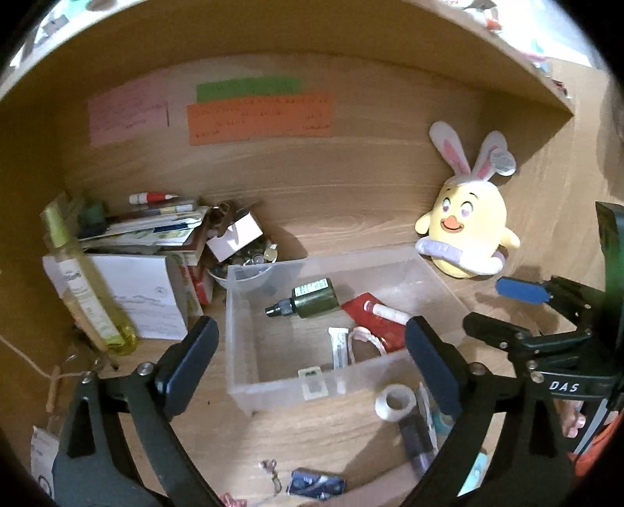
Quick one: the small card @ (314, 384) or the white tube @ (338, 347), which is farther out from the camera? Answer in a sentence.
Of the white tube @ (338, 347) and the small card @ (314, 384), the one with the larger depth is the white tube.
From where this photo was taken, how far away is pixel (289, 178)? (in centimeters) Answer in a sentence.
In camera coordinates, pixel (289, 178) has a depth of 35.0 cm.
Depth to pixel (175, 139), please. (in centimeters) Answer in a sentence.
Seen from the camera, pixel (175, 139) lies at a depth of 27.3 cm.
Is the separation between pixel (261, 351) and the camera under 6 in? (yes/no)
No
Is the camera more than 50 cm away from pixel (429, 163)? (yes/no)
No
